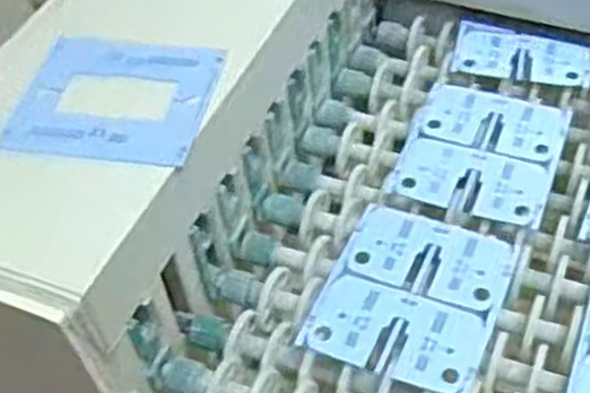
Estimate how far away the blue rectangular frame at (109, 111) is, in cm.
49.2
